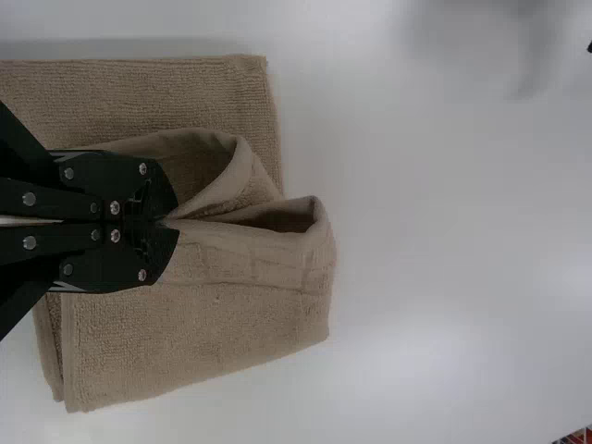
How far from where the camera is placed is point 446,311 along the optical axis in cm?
37.3

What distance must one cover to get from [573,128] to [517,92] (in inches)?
3.60

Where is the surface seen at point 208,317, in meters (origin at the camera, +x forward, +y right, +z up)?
(0.250, -0.063, -0.068)

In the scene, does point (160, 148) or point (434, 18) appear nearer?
point (160, 148)

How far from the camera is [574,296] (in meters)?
0.43

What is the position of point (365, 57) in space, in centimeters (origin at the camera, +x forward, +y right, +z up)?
(30.8, 5.6, 13.8)

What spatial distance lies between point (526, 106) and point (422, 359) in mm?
282

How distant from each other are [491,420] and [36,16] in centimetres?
56.2

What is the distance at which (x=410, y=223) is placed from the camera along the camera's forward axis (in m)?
0.34

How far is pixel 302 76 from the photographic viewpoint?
292 mm

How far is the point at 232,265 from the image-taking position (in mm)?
252

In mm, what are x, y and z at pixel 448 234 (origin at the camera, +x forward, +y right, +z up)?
(361, 147, -15)

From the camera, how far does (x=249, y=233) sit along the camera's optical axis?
239 mm

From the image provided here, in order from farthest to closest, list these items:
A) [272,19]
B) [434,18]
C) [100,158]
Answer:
[434,18], [272,19], [100,158]

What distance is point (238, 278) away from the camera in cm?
25.6

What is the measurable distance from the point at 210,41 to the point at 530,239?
378mm

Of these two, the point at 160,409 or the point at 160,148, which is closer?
the point at 160,148

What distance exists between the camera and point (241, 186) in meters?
0.25

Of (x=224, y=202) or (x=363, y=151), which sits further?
(x=363, y=151)

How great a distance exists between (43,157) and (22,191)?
1.7 centimetres

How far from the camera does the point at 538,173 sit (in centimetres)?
38.9

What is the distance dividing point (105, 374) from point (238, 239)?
0.433ft

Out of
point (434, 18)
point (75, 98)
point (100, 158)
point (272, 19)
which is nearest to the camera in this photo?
point (100, 158)
